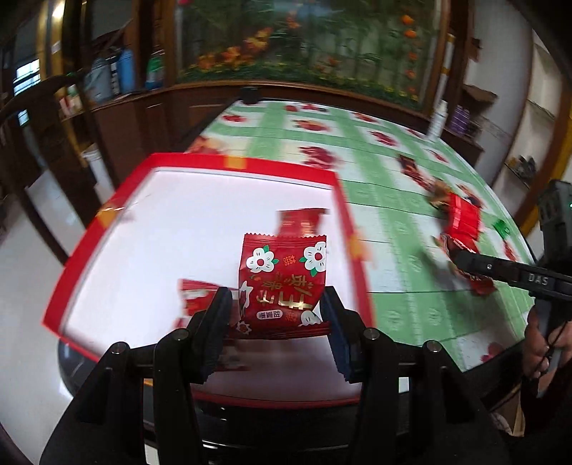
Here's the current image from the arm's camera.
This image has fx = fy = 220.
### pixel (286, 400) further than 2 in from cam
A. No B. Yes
B. Yes

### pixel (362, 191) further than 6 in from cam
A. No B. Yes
B. Yes

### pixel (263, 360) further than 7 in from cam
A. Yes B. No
B. No

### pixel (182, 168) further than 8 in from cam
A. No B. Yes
B. Yes

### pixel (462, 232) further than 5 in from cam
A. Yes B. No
A. Yes

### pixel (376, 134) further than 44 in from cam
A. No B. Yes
A. No

